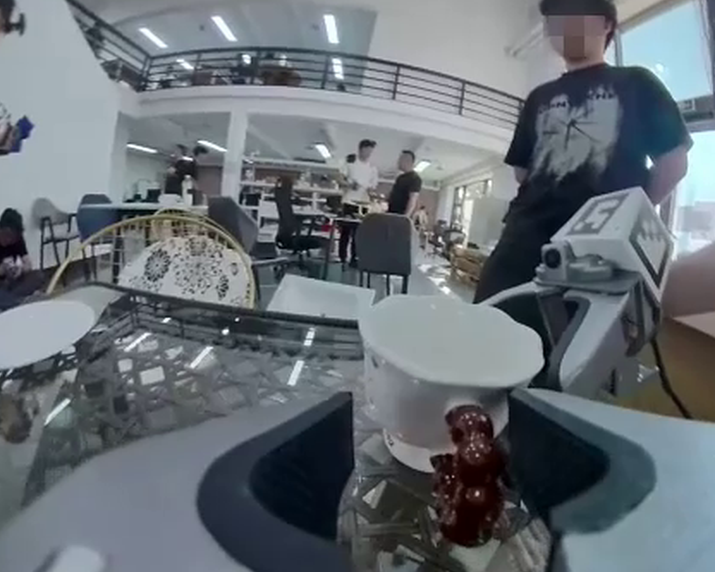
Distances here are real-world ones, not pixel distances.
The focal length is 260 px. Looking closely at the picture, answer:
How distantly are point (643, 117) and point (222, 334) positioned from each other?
0.924 meters

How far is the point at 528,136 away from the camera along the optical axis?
1.905 feet

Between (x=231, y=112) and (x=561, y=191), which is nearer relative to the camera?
(x=561, y=191)

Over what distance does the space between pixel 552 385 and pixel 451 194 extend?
604.5 centimetres

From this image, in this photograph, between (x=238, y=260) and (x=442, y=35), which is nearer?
(x=238, y=260)

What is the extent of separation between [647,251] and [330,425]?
0.220 meters

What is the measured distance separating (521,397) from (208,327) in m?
0.335

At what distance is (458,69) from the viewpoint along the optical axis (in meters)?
3.459

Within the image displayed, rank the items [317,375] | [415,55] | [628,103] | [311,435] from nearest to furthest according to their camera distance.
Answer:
[311,435], [317,375], [628,103], [415,55]

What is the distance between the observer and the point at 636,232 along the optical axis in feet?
0.358

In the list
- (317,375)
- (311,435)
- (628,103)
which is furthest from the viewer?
(628,103)

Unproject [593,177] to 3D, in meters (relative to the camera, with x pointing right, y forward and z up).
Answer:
(0.534, 0.406, 0.252)

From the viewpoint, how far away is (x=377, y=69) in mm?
3569

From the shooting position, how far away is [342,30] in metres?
3.606

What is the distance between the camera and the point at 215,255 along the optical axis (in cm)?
72.2

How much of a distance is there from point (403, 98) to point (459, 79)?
3.563 ft

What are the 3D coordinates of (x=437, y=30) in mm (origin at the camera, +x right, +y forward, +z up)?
(1116, 3202, 4545)

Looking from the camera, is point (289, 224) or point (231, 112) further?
point (231, 112)

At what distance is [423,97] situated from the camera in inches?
143.21

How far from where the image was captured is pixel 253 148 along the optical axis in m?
4.680

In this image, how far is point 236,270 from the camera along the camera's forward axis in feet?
2.346

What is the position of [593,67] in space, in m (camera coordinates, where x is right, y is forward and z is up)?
(0.601, 0.366, 0.603)

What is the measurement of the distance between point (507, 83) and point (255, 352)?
18.848 feet
